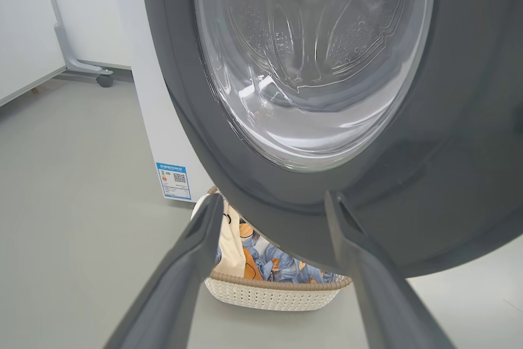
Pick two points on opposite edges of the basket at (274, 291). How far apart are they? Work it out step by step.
Physical size ~ 21.2 cm
Edge pixels: (208, 290), (337, 293)
Size in pixels = sqrt((337 - 208)**2 + (293 - 290)**2) = 129 px
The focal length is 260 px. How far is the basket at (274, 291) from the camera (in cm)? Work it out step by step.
Distance from the camera = focal length * physical size / size in pixels = 260 * 21.2 / 129 = 42.7 cm
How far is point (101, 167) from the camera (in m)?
0.728
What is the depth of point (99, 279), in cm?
49.8
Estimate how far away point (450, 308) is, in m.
0.519
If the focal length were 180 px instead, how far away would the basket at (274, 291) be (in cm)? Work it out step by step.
Distance from the camera = focal length * physical size / size in pixels = 180 * 21.2 / 129 = 29.6 cm
